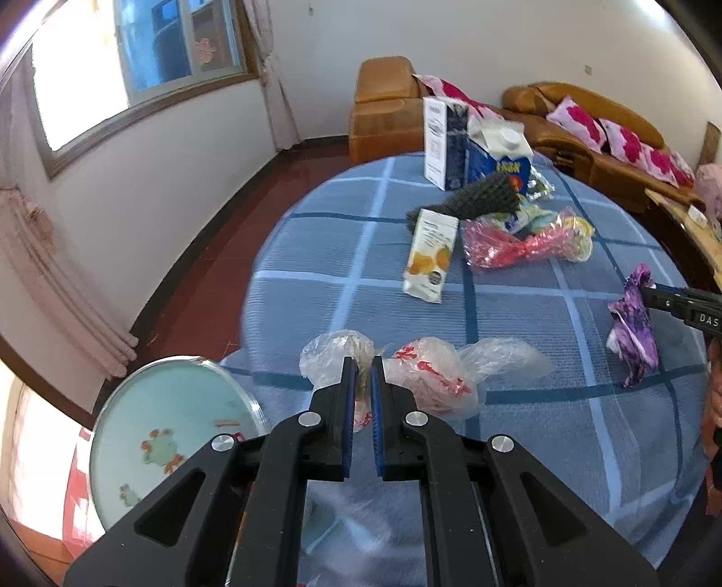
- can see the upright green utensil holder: No
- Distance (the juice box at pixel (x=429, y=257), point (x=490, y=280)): 70 mm
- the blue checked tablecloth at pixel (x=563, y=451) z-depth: 126 mm
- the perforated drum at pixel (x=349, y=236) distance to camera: Perforated drum not found
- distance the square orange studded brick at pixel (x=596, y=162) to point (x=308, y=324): Not in the image
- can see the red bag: Yes
